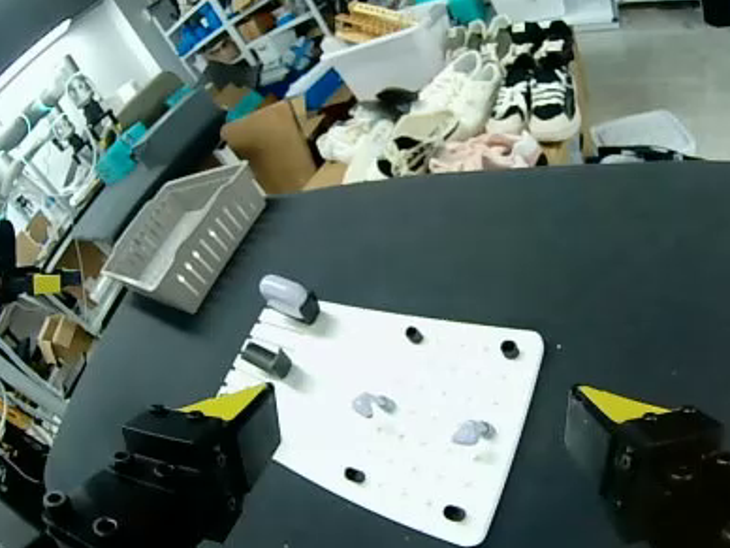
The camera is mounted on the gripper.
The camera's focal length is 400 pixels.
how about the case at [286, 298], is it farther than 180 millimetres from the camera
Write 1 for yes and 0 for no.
1
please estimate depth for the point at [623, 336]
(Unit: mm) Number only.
233
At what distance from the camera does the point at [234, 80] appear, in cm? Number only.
377
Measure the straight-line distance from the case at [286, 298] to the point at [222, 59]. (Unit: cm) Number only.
464
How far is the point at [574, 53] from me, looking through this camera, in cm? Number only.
85
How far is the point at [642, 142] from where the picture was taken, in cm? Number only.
119
